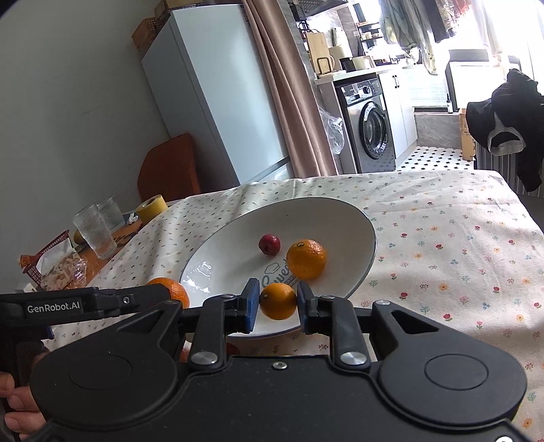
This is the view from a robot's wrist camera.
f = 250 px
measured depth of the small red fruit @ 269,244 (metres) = 0.29
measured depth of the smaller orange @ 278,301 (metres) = 0.12
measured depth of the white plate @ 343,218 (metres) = 0.27
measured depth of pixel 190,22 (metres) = 0.75
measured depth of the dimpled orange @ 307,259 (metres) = 0.23
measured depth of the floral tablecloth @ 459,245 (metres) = 0.21
